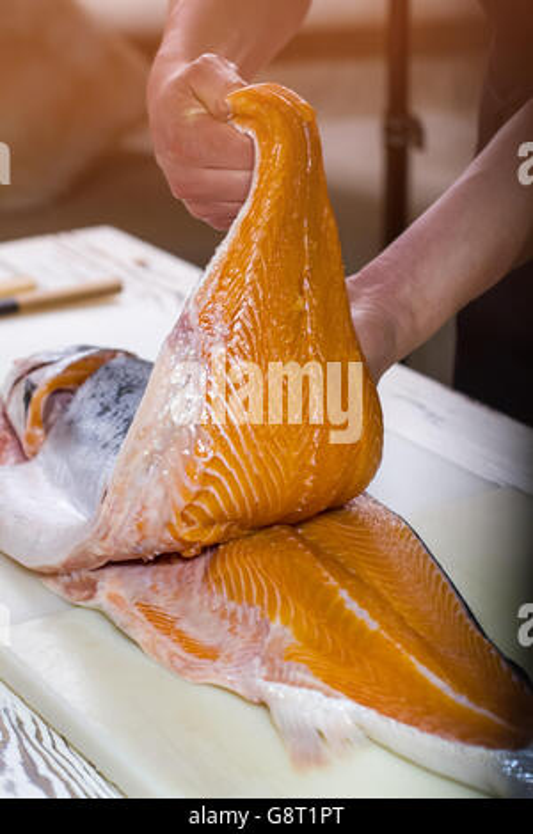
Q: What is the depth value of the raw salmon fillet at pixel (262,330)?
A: Roughly 112.2 cm.
